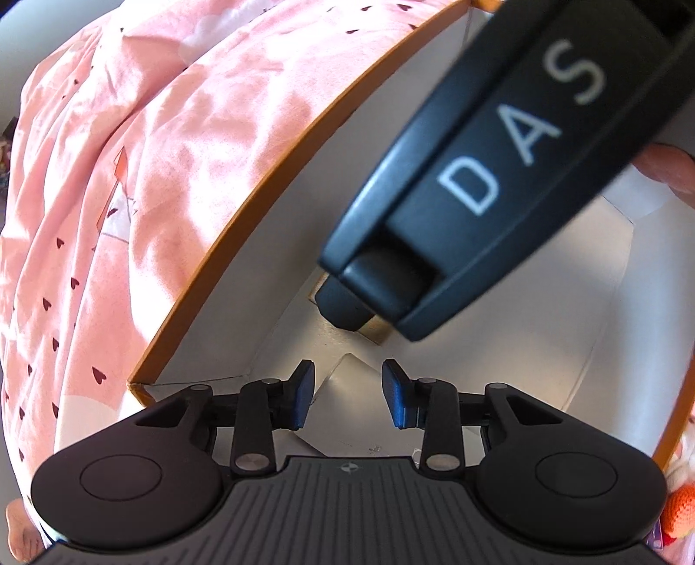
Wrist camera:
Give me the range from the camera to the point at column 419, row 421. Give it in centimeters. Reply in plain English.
The camera is 9.7 cm from the point at column 419, row 421.
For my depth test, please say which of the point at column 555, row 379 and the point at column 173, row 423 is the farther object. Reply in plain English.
The point at column 555, row 379, it's more distant.
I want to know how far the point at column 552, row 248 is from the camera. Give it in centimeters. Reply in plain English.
Around 17.2 cm.
